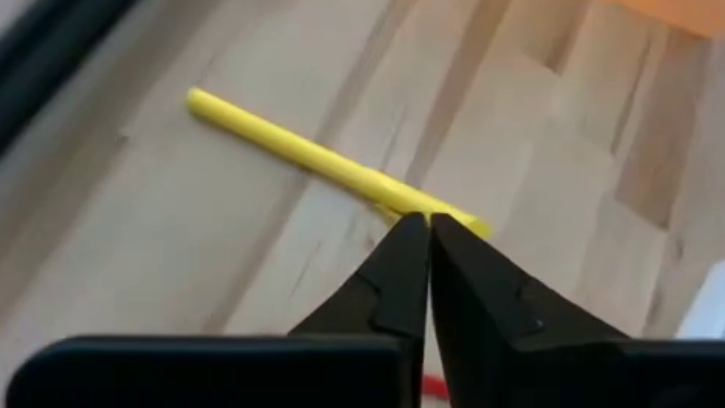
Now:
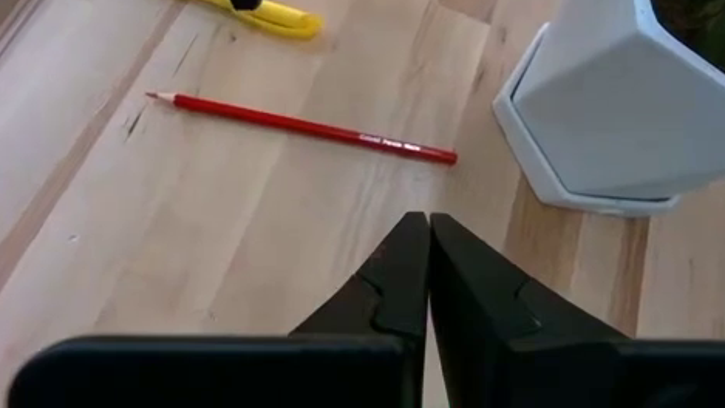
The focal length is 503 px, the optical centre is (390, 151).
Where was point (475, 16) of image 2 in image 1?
[651, 219]
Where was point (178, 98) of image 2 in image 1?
hidden
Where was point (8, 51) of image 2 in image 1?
[51, 249]
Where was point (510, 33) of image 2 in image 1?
[688, 245]
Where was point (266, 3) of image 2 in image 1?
[420, 196]
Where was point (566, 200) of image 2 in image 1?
out of view
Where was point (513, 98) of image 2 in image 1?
hidden
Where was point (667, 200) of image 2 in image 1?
out of view
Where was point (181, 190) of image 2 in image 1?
out of view
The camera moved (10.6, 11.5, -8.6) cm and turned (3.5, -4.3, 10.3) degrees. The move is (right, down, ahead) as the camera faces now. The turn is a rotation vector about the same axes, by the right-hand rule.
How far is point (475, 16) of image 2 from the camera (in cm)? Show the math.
Match in image 1: (651, 219)
Lens distortion: small
With the camera's turn undone = (651, 219) rotated by (-3.5, 4.3, -10.3) degrees = (714, 200)
Parallax in x = 714 - 475 = 239 px
Pixels from centre = 714 - 390 = 324 px
Depth = (focal length * move right - pixels from centre * move ahead) / parallax = (503 * 10.6 - 324 * (-8.6)) / 239 = (5331.8 - (-2786.4)) / 239 = 8118.2 / 239 = 34.0 cm
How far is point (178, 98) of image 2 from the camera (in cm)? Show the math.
Match in image 1: hidden, so can't triangulate
Depth by eye: about 26.7 cm
